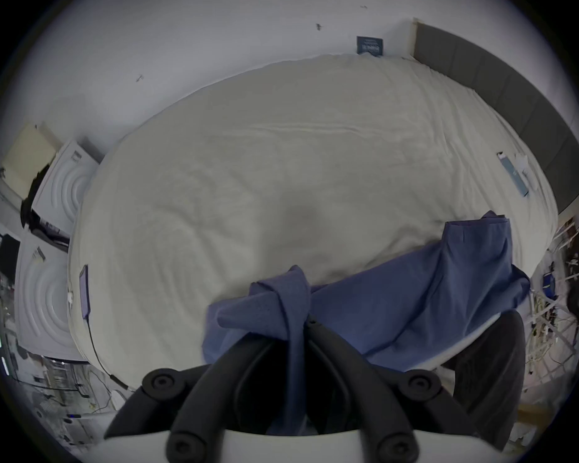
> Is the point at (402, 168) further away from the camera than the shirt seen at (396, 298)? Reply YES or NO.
YES
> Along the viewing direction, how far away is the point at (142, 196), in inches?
11.9 in
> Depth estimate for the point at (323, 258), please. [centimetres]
18.7 cm
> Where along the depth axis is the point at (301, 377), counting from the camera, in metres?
0.072 m
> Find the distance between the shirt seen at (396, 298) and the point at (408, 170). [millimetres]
184 mm
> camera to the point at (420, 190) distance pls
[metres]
0.194 m
